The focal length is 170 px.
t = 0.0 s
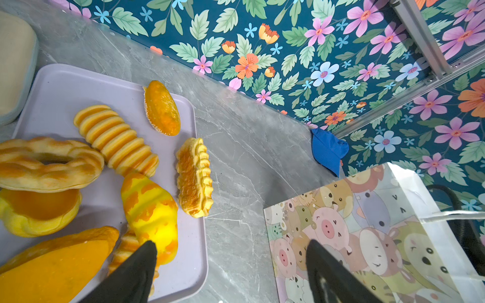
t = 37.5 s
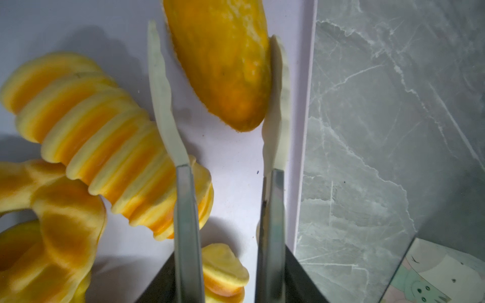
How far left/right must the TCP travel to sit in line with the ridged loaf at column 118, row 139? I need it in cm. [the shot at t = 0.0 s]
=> left 18.1
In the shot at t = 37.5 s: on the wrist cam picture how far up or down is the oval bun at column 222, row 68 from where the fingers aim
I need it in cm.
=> up 8.5
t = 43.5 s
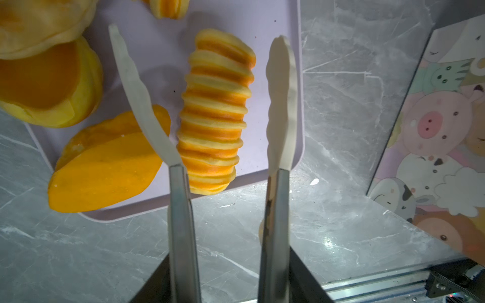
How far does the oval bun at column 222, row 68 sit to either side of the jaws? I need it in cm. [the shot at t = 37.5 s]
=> left 0.4
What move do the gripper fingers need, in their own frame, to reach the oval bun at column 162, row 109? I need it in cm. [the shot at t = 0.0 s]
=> left 13.1, up 1.3 and forward 26.6
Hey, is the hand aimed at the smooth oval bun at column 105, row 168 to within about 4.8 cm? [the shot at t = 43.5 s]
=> No.
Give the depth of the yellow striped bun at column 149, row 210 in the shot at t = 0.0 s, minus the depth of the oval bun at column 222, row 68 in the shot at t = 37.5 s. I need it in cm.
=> 12.5
